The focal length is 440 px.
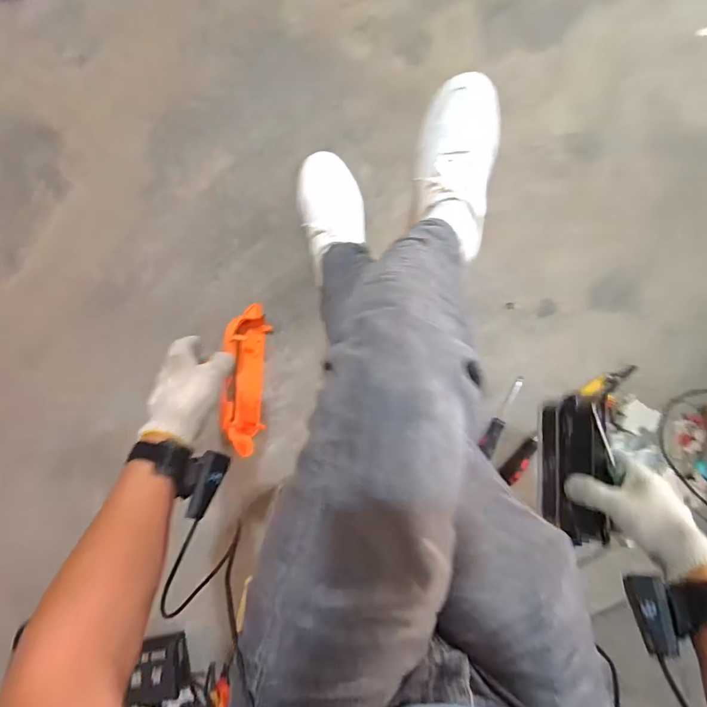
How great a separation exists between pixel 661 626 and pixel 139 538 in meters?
0.488

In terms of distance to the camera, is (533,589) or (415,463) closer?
(415,463)

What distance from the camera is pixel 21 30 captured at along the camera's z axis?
29.45 inches

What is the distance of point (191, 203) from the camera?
77.6cm

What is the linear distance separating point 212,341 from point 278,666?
0.575 meters

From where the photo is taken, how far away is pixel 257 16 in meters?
0.756

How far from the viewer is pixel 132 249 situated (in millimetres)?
796

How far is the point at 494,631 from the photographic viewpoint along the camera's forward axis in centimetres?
36.9

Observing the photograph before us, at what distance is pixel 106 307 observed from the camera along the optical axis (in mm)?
809

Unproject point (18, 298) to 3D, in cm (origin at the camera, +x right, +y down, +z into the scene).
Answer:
(-59.8, -9.7, 78.3)

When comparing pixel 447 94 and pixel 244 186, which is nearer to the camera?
pixel 447 94

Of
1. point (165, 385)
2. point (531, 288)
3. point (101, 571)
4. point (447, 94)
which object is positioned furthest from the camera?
point (531, 288)

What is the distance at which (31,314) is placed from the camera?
795 millimetres

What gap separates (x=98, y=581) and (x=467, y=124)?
0.640 m

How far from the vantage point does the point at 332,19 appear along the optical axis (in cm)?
75.5

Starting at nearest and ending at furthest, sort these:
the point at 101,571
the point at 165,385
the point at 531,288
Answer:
1. the point at 101,571
2. the point at 165,385
3. the point at 531,288

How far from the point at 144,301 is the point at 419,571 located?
0.714m

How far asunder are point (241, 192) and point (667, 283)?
0.827m

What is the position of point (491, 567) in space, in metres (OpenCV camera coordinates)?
(0.117, 0.182, 0.374)

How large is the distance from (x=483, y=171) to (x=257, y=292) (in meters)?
0.433

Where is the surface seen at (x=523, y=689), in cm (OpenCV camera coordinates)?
(13.6, 26.9, 35.2)

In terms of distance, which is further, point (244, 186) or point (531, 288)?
point (531, 288)

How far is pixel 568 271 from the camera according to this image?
2.838 feet
